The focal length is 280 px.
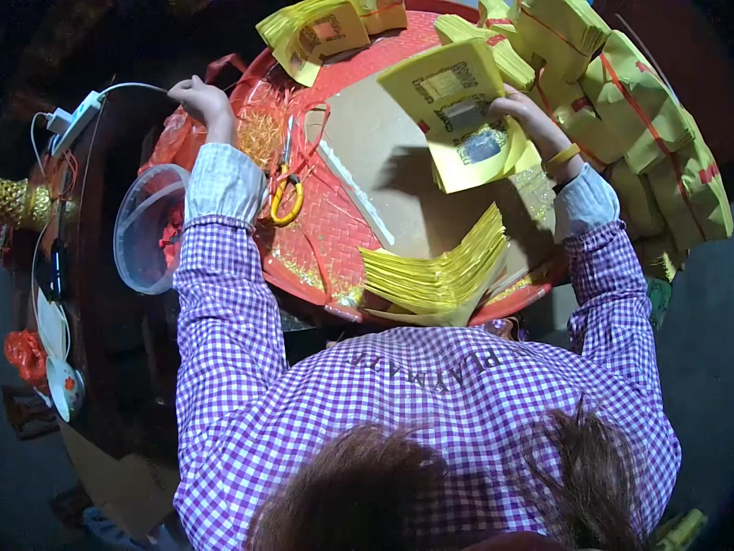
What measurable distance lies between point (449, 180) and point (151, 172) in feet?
1.616

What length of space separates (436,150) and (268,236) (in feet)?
0.976

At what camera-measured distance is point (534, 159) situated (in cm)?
27.3

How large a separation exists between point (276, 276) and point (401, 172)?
0.256m

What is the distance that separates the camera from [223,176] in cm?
30.2

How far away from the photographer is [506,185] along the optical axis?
41.6 cm

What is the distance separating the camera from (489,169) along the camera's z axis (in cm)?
30.2

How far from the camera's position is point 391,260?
0.305m

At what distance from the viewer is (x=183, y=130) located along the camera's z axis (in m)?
0.394

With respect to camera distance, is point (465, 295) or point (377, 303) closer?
point (465, 295)

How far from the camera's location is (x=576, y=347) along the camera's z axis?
0.285 metres

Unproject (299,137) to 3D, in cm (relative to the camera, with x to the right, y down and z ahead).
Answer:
(-12.0, -25.5, 46.8)

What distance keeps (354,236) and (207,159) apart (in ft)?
0.835

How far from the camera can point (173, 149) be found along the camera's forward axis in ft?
1.297

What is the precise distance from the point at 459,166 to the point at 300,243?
0.279 m

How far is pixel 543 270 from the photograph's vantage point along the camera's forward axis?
1.307ft

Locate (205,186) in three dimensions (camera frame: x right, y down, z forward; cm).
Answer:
(-19.4, -10.9, 29.0)

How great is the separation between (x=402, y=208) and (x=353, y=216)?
8.1cm

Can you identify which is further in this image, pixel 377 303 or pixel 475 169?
pixel 377 303

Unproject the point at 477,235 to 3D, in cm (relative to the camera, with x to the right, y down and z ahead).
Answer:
(12.2, -4.4, 29.4)
